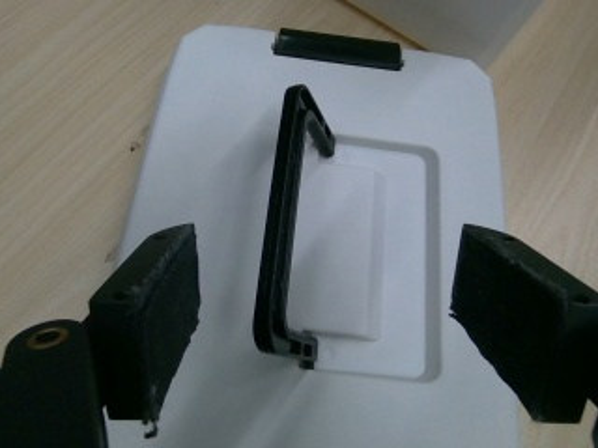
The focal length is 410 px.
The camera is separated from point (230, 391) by 16.1 centimetres.
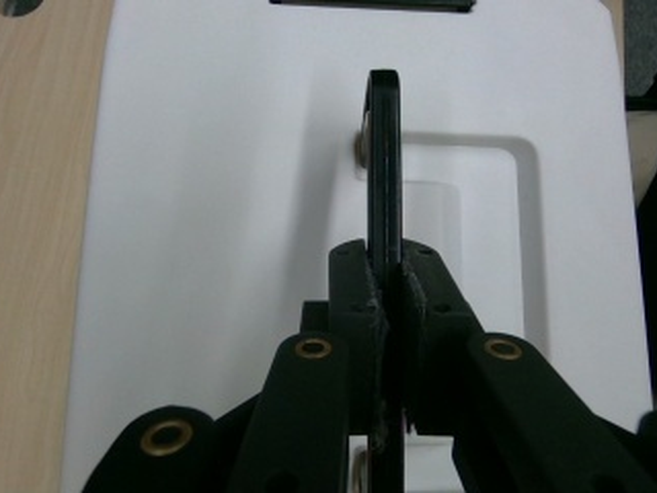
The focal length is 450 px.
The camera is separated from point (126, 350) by 17.5 centimetres.
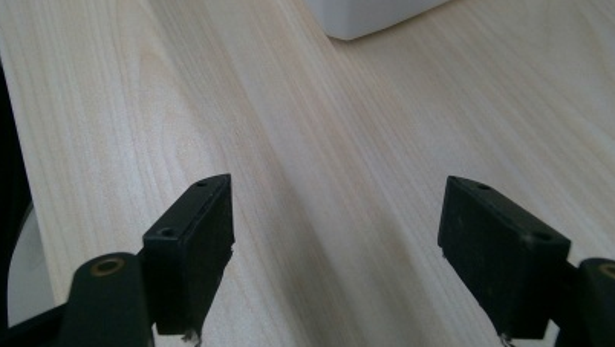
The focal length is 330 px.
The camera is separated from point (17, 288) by 20.2 centimetres.
